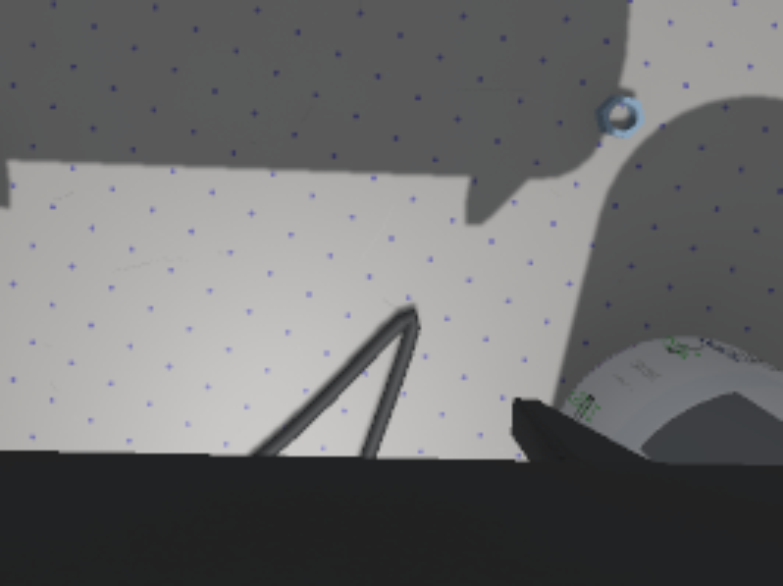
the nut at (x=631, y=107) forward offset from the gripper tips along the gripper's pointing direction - 5.9 cm
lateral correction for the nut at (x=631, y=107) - right by 9.9 cm
